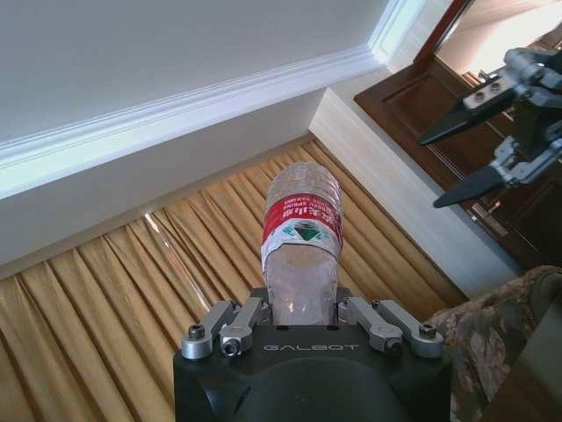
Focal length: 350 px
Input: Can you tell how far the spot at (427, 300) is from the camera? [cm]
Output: Around 277.2 cm.
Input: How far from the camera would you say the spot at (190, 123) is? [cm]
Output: Around 192.7 cm.
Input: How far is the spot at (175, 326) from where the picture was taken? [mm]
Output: Around 2135 mm.
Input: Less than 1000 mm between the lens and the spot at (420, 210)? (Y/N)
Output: N.
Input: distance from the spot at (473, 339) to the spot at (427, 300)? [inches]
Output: Around 64.8 in.
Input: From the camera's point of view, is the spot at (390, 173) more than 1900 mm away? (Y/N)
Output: Y.
